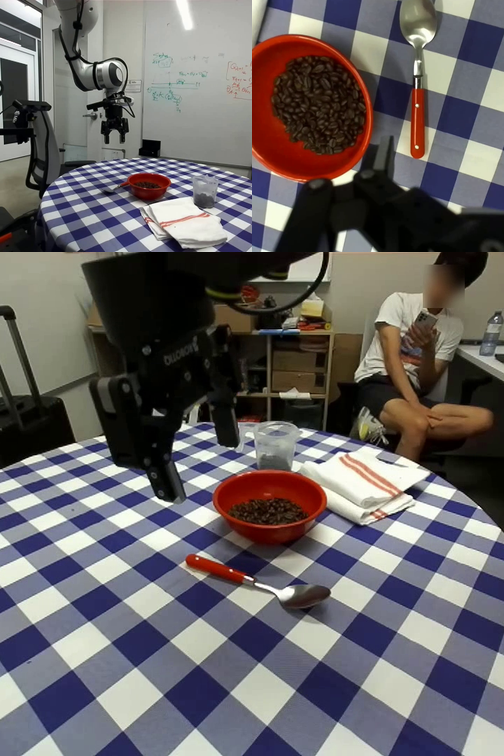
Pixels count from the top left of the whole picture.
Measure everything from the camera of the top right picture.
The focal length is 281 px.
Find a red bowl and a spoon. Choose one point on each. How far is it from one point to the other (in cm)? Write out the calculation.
Red bowl: at (254, 111), depth ≈ 32.8 cm
Spoon: at (417, 118), depth ≈ 32.2 cm
Gap in the image plane ≈ 19.1 cm
Depth gap = 32.8 - 32.2 = 0.6 cm
Distance = sqrt(gap in the image plane^2 + depth gap^2) = sqrt(19.1^2 + 0.6^2) = 19.1 cm
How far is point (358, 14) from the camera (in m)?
0.316
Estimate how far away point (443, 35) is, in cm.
30.8
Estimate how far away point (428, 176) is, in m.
0.352
